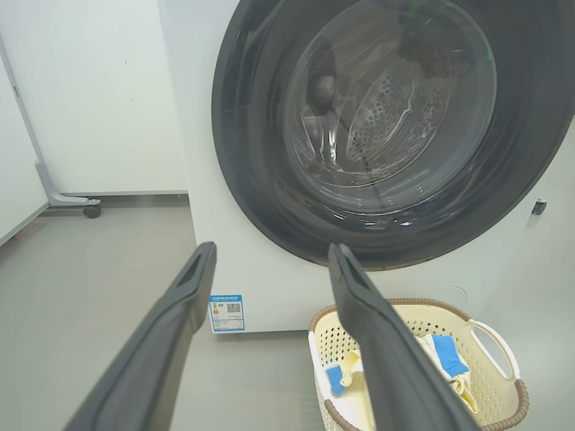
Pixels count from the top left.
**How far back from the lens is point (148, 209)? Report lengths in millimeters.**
The camera sees point (148, 209) at a depth of 1148 mm.

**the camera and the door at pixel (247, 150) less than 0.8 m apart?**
Yes

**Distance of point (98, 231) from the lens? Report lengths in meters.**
From where the picture was taken, point (98, 231) is about 1.007 m away.

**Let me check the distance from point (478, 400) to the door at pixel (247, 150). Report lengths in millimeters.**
The 3D distance between point (478, 400) and the door at pixel (247, 150) comes to 523 mm.

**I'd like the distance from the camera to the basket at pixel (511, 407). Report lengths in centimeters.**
The basket at pixel (511, 407) sits 41.0 cm from the camera.

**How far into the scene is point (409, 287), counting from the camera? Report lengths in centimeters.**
The distance from the camera to point (409, 287) is 59.4 cm.

